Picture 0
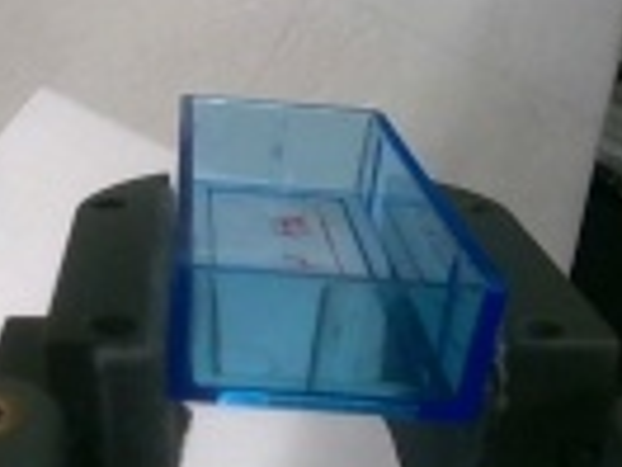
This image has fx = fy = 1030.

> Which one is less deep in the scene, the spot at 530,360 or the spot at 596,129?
the spot at 530,360
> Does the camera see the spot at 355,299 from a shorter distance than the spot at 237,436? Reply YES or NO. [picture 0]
YES
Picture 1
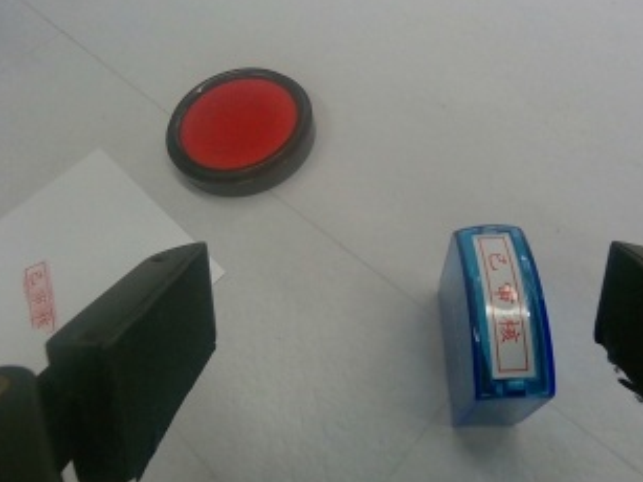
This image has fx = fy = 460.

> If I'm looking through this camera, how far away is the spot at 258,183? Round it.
approx. 8 inches
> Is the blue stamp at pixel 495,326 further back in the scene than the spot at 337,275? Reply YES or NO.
NO
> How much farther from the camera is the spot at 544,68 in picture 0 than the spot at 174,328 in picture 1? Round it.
11 inches
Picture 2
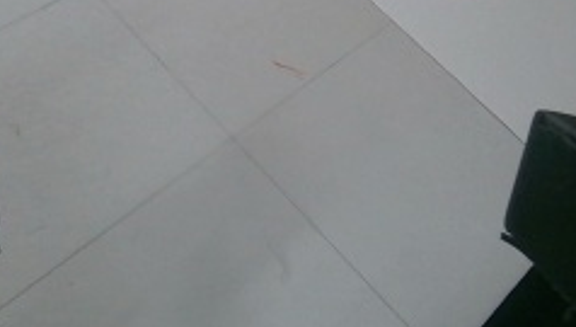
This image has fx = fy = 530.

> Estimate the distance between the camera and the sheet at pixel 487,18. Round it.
approx. 10 inches
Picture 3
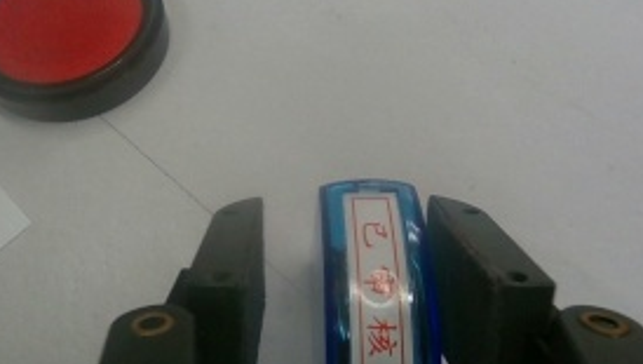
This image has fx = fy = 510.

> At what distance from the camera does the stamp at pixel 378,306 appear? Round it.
approx. 3 inches
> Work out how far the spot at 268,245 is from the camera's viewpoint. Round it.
approx. 6 inches
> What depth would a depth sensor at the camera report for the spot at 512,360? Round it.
approx. 3 inches
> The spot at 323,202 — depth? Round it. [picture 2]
approx. 8 inches
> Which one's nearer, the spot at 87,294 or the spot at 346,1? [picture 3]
the spot at 87,294
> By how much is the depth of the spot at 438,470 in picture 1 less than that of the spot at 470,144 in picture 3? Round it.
1 inch
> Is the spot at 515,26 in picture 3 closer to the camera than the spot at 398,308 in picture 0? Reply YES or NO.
NO
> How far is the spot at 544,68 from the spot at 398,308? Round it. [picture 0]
approx. 12 inches
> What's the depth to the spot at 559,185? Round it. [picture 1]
approx. 7 inches
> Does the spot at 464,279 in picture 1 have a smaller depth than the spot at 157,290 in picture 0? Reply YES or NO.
NO
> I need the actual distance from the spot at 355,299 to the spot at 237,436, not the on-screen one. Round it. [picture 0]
approx. 6 inches
